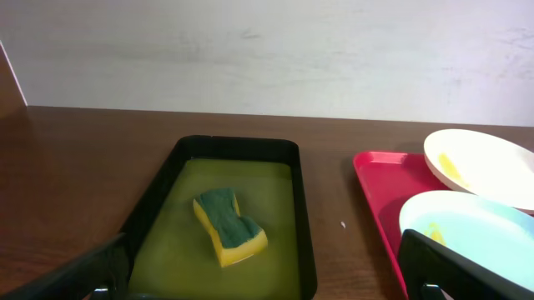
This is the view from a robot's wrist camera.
The red tray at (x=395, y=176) lies to the gripper's right.
The depth at the sponge is 283 mm.
The off-center distance of the sponge from the gripper centerline is 31 mm left.
Along the camera's viewing axis, the red tray is 431 mm out.
